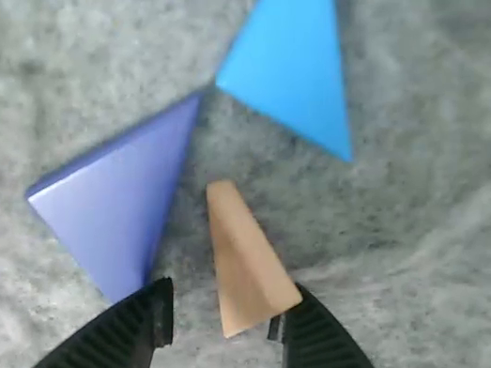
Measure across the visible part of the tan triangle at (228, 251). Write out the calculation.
Real size ≈ 2.9 cm
Opposite edges: (208, 212), (265, 320)
Apparent size = √((265 - 208)² + (320 - 212)²) = 122 px
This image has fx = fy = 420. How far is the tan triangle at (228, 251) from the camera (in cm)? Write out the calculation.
Depth = focal length · real size / apparent size = 420 · 2.9 / 122 = 10.0 cm
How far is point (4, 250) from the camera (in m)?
0.118
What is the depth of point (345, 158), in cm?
9.1
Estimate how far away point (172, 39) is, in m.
0.089
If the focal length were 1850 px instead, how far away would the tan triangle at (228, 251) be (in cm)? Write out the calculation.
Depth = focal length · real size / apparent size = 1850 · 2.9 / 122 = 44.0 cm
